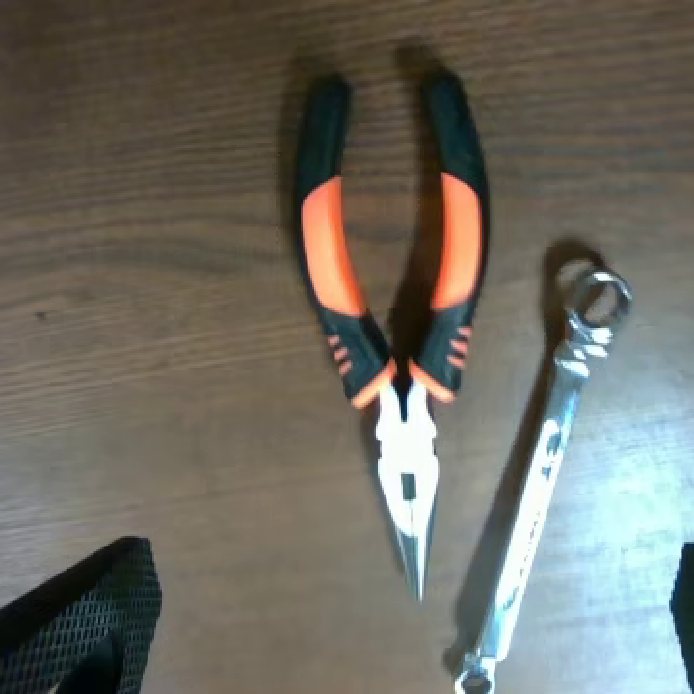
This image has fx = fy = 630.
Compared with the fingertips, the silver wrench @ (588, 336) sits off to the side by 5.3 centimetres to the right.
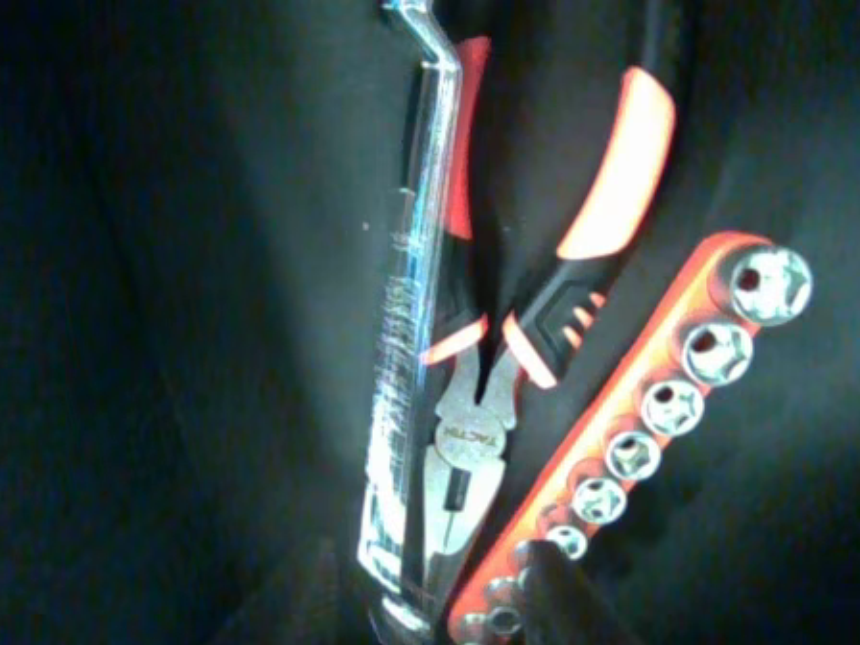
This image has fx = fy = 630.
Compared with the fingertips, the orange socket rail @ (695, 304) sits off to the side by 5.7 centimetres to the right.
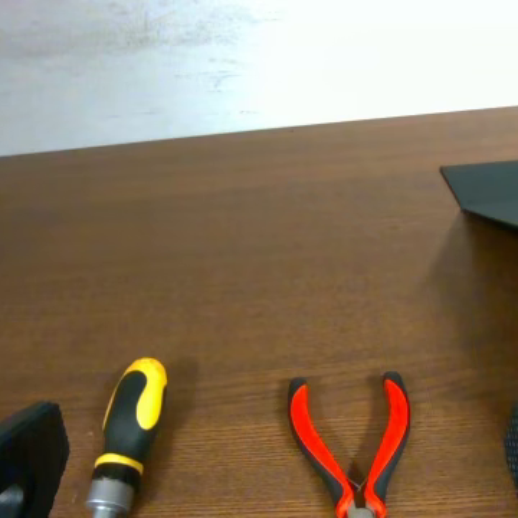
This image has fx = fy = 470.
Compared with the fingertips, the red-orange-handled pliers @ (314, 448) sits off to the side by 1.4 centimetres to the right.
